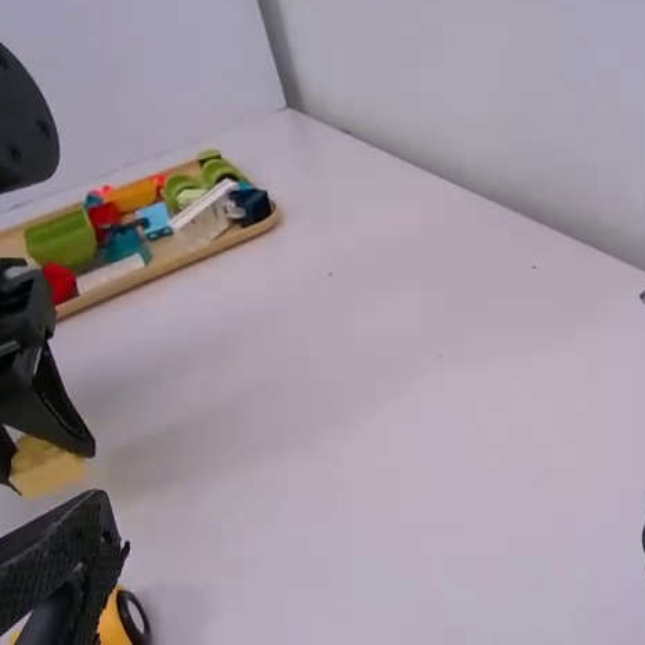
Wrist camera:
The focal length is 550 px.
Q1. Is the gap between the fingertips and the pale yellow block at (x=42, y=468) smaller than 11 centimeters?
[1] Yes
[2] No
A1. [2]

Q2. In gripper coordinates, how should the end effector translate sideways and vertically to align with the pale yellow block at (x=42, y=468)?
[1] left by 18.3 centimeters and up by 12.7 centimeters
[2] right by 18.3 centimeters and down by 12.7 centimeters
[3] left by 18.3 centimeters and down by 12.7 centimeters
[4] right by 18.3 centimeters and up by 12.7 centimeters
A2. [3]

